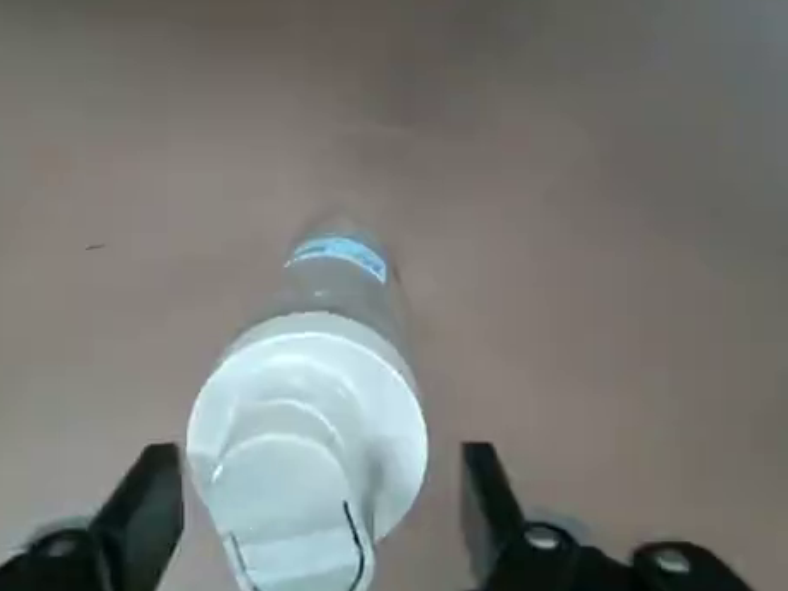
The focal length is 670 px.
Prompt: Before I do anything, I need to know how wide the white flip cap is.
A. 5.8 cm B. 10.3 cm C. 18.1 cm D. 3.3 cm
Response: A. 5.8 cm

